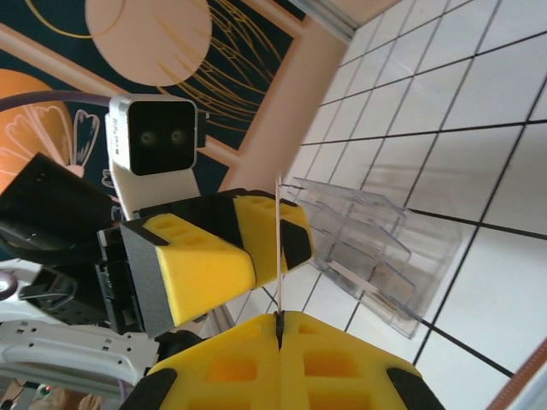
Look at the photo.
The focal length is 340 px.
- distance camera the point at (126, 128)
Measure in centimeters. Reply in plain English.
- Estimated at 17.7 cm.
- distance camera the point at (158, 352)
Measure in centimeters. Reply in plain English.
- Estimated at 47.1 cm.
- distance camera the point at (441, 131)
Measure in centimeters. Reply in plain English.
- Estimated at 38.8 cm.
- distance camera the point at (355, 84)
Measure in centimeters. Reply in plain English.
- Estimated at 65.0 cm.
- distance camera the point at (420, 284)
Measure in centimeters. Reply in plain English.
- Estimated at 32.4 cm.
- distance camera the point at (508, 377)
Measure in centimeters. Reply in plain English.
- Estimated at 22.8 cm.
- How far apart, point to point, are the point at (158, 352) and the point at (420, 284) in centimeters? Reply in plain English.
- About 36.1 cm, straight-line.
- How far back from the lens is the point at (58, 337) in centimeters? Reply in plain English.
- It's roughly 43.2 cm from the lens.
